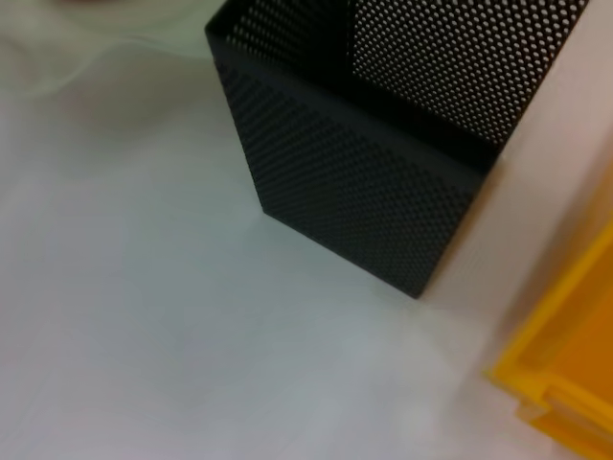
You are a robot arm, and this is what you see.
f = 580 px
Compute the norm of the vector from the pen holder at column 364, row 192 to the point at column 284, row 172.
3.1 cm
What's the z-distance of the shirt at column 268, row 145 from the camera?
I can't spot any shirt.
